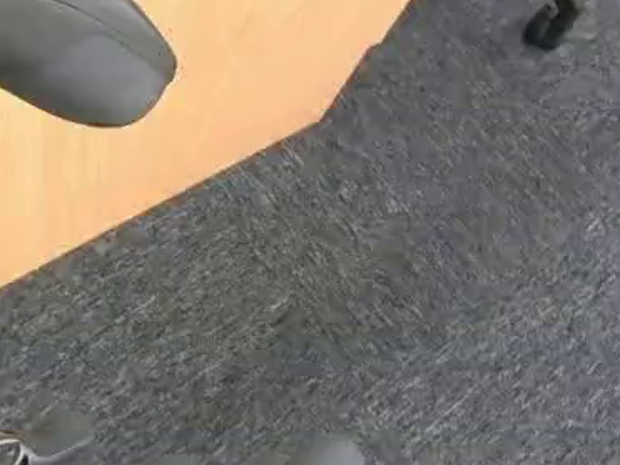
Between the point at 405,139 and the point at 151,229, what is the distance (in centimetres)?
35.2

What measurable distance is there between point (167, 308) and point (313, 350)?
0.543ft

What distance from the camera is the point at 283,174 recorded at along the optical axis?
0.870 m

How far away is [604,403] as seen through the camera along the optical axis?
90.4 cm

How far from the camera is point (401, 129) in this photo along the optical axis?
3.139ft

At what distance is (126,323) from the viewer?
73.8 cm

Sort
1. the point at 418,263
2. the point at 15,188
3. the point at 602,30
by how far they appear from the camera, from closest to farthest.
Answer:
the point at 15,188 → the point at 418,263 → the point at 602,30

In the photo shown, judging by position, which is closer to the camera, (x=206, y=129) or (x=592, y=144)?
(x=206, y=129)

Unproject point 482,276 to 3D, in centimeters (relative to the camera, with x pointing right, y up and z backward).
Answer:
(19.9, -5.4, -91.4)

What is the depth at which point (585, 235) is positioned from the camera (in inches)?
39.27

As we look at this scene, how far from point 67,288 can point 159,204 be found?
0.143 m

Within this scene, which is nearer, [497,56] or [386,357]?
[386,357]

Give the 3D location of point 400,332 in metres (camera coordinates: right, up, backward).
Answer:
(0.098, -0.113, -0.844)

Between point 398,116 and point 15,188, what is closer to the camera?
point 15,188

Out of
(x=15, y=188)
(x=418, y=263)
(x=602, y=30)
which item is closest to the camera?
(x=15, y=188)

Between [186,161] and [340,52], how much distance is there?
192mm

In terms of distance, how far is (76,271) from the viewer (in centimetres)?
74.1

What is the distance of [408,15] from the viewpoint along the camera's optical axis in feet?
3.409

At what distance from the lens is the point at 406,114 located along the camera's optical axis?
96.9 centimetres

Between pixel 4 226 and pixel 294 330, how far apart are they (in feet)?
1.116

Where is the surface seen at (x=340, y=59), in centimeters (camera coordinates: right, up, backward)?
(2.7, 17.9, -78.0)

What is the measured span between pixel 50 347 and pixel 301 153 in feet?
1.241

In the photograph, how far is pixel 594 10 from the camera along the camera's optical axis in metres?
1.176
